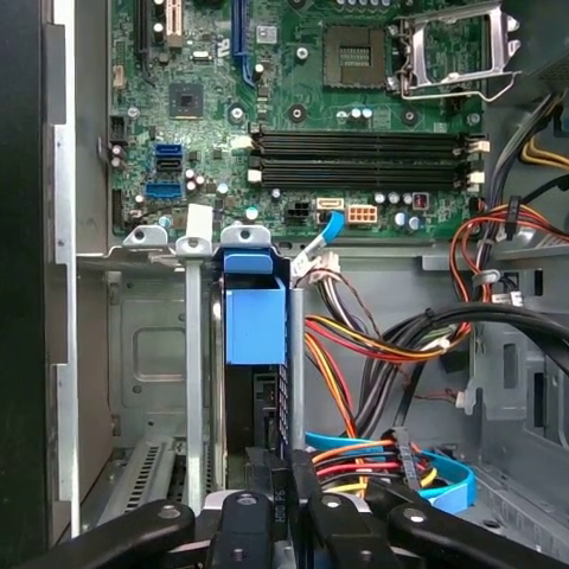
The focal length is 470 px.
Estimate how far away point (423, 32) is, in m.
0.313
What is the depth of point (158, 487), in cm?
23.9
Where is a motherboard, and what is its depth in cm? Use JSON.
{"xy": [261, 112], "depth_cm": 31.1}
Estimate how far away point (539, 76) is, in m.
0.285
